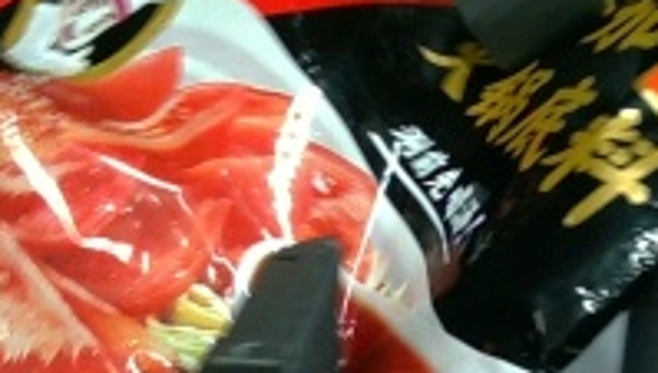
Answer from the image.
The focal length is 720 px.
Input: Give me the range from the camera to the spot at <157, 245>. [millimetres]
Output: Approximately 96 mm.
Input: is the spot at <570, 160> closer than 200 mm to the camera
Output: Yes.
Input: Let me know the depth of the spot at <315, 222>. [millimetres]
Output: Approximately 99 mm.
